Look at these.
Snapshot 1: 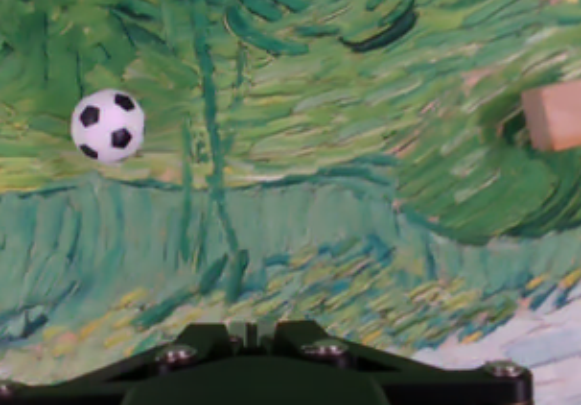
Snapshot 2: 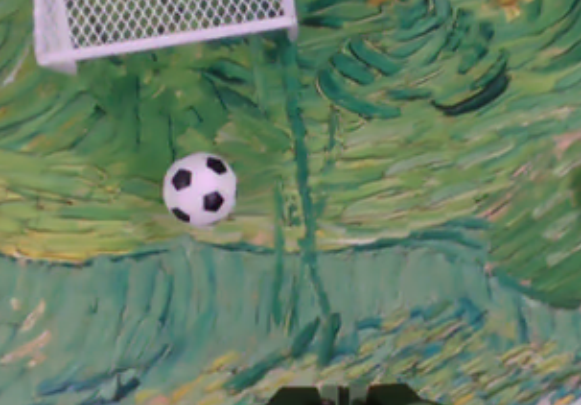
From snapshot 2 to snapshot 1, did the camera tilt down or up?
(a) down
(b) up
(a)
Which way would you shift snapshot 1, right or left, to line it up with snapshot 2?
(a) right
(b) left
(a)
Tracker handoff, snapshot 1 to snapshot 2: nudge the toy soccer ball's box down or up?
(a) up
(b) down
(b)
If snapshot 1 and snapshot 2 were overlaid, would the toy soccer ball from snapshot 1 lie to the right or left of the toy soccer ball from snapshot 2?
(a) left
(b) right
(a)
